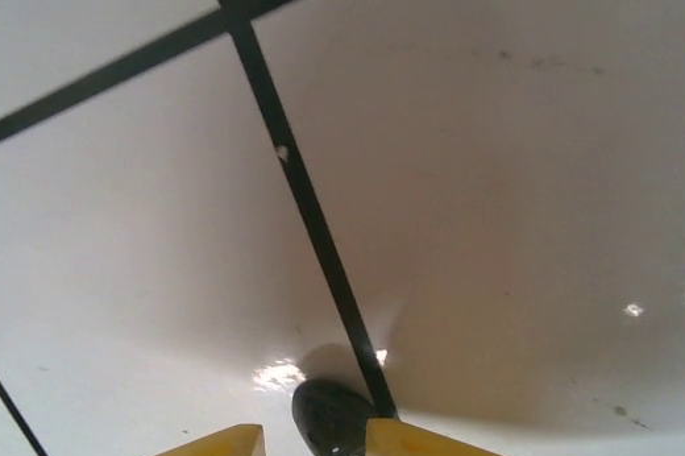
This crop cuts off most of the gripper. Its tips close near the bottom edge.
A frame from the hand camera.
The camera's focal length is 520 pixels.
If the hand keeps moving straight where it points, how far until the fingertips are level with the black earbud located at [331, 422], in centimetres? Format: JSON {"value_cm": 0.6}
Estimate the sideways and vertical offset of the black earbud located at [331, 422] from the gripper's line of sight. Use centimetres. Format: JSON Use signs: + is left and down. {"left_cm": -0.3, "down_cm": -0.1}
